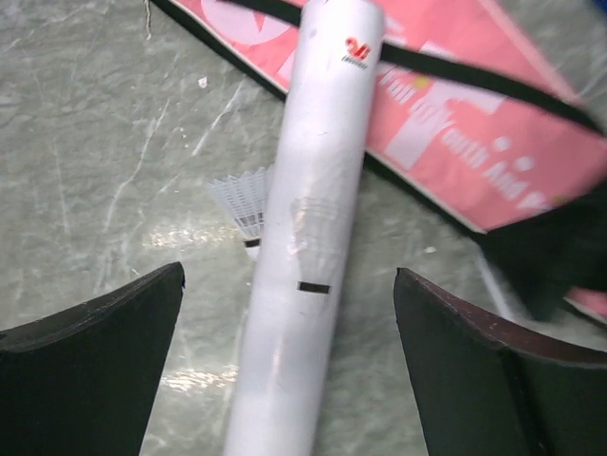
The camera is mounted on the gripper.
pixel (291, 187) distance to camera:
10.3 inches
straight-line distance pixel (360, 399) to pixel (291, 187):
7.7 inches
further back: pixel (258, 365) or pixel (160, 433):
Pixel (160, 433)
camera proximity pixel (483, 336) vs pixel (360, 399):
Pixel (483, 336)
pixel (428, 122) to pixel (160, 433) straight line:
13.9 inches
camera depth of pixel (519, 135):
12.0 inches
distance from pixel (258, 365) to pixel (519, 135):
10.9 inches
